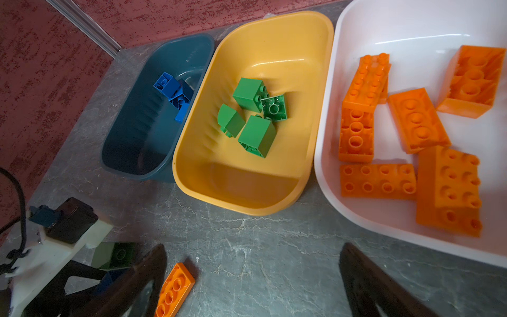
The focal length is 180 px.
Should the end effector go left or right so it's aligned with the white plastic tub @ (418,30)?
A. right
B. left
=> A
Robot self-check: advance 30 centimetres in gripper direction; still short of the green brick @ (257,135)?
A. No
B. Yes
=> A
In the wrist camera image, does the gripper need to move up or down to point straight at the mustard yellow plastic tub @ (277,50)?
A. up
B. down
=> A
Horizontal alignment with the green brick @ (257,135) requires moving which way, left or right?
A. right
B. left
=> A
Left of the end effector or right of it, where's the mustard yellow plastic tub @ (277,50)?
A. left
B. right
=> B
In the gripper's frame, what's the up/down move from the current aim to the green brick @ (257,135) in cm?
=> Up: 0.6 centimetres.
